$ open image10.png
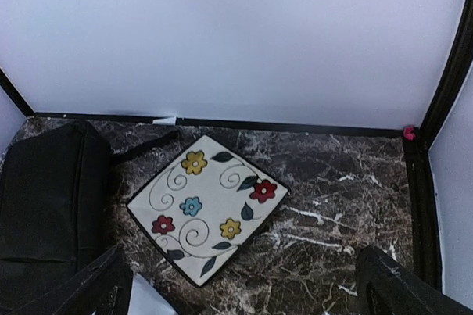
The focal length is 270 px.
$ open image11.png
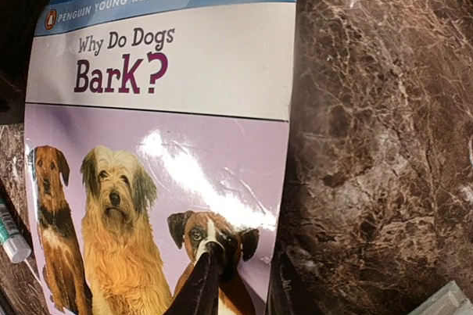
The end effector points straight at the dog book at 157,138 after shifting 3.4 cm left and 4.1 cm up.
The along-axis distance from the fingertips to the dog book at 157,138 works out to 2.7 cm.
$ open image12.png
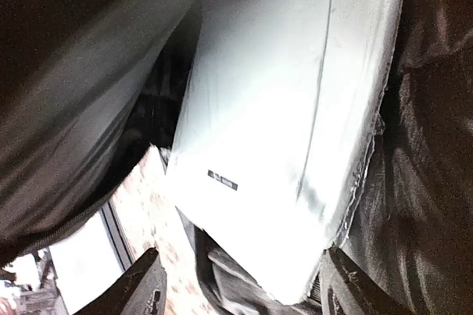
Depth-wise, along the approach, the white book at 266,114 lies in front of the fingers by 6.6 cm.
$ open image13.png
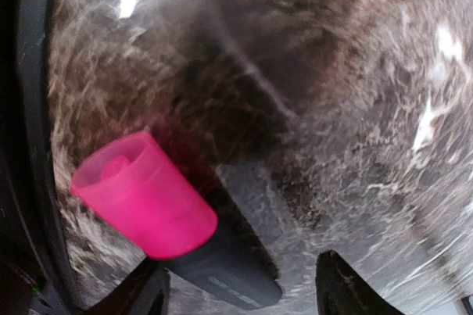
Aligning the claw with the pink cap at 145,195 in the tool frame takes 2.3 cm left and 4.9 cm up.
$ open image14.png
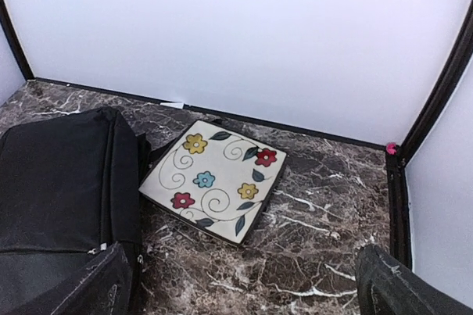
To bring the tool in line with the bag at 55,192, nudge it left.
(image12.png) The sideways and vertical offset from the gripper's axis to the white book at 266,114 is 1.1 cm right and 3.5 cm up.
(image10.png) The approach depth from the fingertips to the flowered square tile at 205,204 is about 26.9 cm.
